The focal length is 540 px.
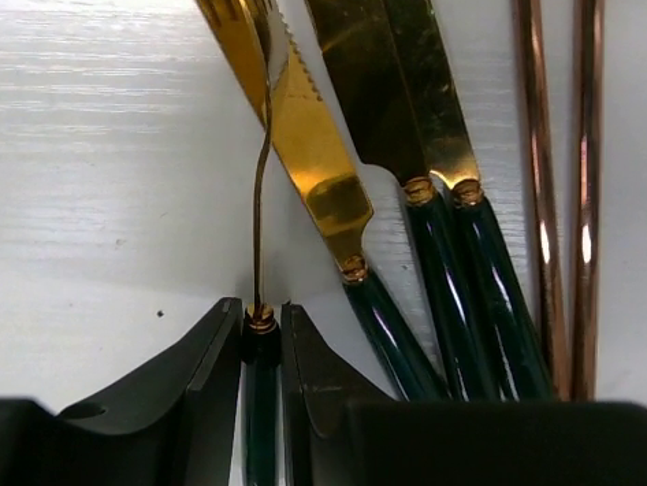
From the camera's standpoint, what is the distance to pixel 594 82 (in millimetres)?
130

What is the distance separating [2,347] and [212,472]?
0.337 feet

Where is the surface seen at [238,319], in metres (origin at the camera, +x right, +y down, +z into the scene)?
(-0.022, 0.020, 0.138)

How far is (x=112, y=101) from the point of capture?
0.12 metres

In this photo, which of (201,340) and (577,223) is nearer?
(201,340)

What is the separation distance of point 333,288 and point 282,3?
0.248 feet

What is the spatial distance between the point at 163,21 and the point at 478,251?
0.10 metres

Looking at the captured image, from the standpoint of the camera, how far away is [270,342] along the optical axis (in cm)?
14.6

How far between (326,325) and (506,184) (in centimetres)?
6.3

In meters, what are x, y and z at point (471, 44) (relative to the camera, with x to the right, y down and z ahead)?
(0.033, -0.045, 0.125)

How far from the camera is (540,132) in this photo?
0.442ft

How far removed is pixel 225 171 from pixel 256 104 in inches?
0.76

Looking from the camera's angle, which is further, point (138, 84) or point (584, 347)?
point (584, 347)

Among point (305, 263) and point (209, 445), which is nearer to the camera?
point (209, 445)

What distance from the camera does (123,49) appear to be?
11.8 cm

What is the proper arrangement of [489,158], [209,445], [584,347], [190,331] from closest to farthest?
[209,445]
[190,331]
[489,158]
[584,347]

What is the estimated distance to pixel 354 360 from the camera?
167 mm

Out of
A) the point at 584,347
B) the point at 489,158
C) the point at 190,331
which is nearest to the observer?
the point at 190,331

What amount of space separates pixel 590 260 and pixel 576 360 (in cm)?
3.7

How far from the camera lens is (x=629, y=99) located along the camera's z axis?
134 mm

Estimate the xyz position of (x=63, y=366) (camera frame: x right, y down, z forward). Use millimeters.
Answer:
(-81, 39, 161)

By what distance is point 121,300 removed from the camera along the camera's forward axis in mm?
151

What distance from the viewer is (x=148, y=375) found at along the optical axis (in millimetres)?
89
